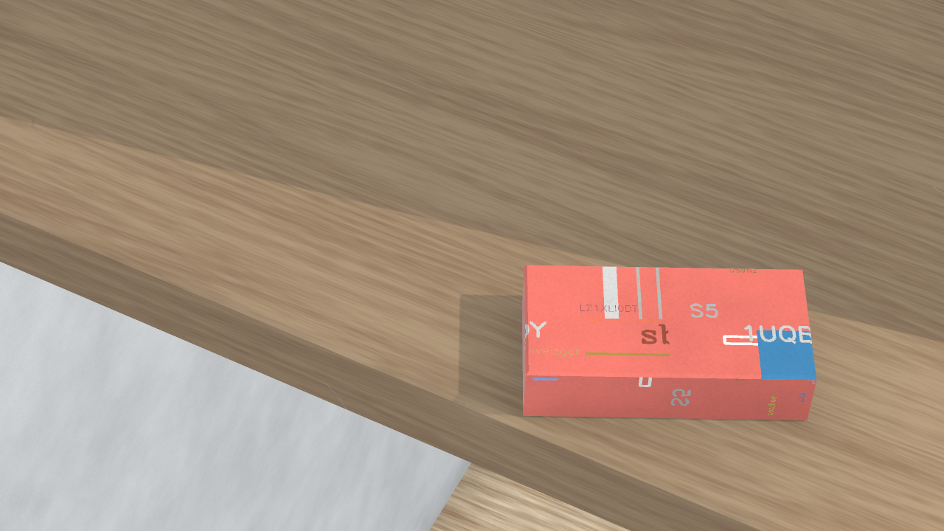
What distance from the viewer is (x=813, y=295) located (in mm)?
605

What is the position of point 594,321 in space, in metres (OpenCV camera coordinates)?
(0.034, 0.016, 0.570)

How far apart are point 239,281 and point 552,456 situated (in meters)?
0.109

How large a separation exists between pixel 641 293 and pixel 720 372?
0.035 m

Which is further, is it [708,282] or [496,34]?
[496,34]

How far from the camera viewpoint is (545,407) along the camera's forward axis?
0.570 m

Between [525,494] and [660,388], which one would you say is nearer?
[660,388]

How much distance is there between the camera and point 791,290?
22.80 inches

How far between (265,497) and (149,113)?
21.30 inches

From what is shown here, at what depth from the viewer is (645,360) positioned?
562 millimetres

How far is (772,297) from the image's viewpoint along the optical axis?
1.894ft

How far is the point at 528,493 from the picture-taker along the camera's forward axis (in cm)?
153.5

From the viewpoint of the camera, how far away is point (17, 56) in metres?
0.665

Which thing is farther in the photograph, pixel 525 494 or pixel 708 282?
pixel 525 494

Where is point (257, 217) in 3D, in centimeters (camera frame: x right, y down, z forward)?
(-6.6, -1.5, 62.1)

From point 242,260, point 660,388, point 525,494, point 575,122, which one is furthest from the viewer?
point 525,494

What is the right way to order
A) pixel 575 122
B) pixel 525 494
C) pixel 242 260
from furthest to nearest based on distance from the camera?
1. pixel 525 494
2. pixel 575 122
3. pixel 242 260

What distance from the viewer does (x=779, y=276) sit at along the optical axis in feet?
1.911

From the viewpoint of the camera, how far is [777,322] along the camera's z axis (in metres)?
0.571

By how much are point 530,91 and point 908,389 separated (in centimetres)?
16.0

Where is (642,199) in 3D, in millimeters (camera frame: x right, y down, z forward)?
(53, -20, 629)

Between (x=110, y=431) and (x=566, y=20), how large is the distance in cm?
35.8

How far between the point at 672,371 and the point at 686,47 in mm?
154
